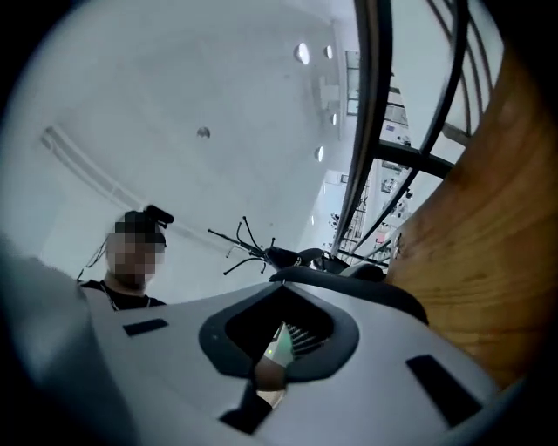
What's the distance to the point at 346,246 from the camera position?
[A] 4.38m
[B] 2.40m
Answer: A
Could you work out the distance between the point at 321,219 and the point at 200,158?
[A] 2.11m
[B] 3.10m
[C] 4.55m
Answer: C
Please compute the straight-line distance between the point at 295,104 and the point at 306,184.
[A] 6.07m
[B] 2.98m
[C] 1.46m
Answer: B
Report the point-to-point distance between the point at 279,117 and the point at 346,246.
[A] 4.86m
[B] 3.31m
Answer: A
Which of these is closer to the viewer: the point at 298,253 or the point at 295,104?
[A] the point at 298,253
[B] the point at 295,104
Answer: A
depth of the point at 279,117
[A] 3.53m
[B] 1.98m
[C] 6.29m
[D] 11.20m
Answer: A
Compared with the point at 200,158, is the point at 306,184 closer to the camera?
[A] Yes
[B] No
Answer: B
